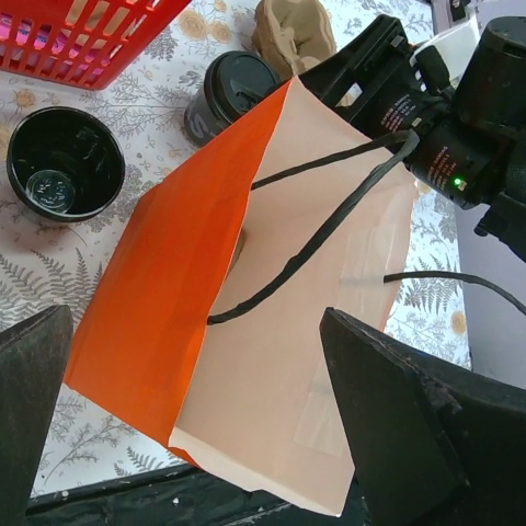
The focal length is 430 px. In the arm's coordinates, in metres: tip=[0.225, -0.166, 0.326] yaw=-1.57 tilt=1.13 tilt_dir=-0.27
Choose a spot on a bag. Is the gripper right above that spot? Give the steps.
Bag: at (244, 408)
Going straight down, the gripper lands at: (39, 333)
Gap right in the image ≈ 0.126 m
Gap up in the image ≈ -0.056 m
Image right, in the arm's axes = (cos(yaw), sin(yaw)) = (cos(-1.57), sin(-1.57)) = (0.001, -1.000)
Image up, in the arm's axes = (-sin(yaw), cos(yaw)) = (1.000, 0.001)
Move = gap right × image right + gap up × image up = 0.126 × (0.001, -1.000) + (-0.056) × (1.000, 0.001) = (-0.056, -0.126) m
Goal = tip + move = (0.225, -0.166) + (-0.056, -0.126) = (0.169, -0.292) m
Distance to move = √((-0.056)² + (-0.126)²) = 0.138 m
Lined up (within 0.02 m)? 0.138 ≥ 0.02, so no
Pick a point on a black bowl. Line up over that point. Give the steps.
Black bowl: at (64, 156)
Going straight down, the gripper lands at: (39, 333)
Gap right in the image ≈ 0.000 m
Gap up in the image ≈ 0.161 m
Image right, in the arm's axes = (cos(yaw), sin(yaw)) = (cos(-1.57), sin(-1.57)) = (0.001, -1.000)
Image up, in the arm's axes = (-sin(yaw), cos(yaw)) = (1.000, 0.001)
Move = gap right × image right + gap up × image up = 0.000 × (0.001, -1.000) + 0.161 × (1.000, 0.001) = (0.161, 0.000) m
Goal = tip + move = (0.225, -0.166) + (0.161, 0.000) = (0.386, -0.166) m
Distance to move = √(0.161² + 0.000²) = 0.161 m
Lined up before moving (within 0.02 m)? 0.161 ≥ 0.02, so no
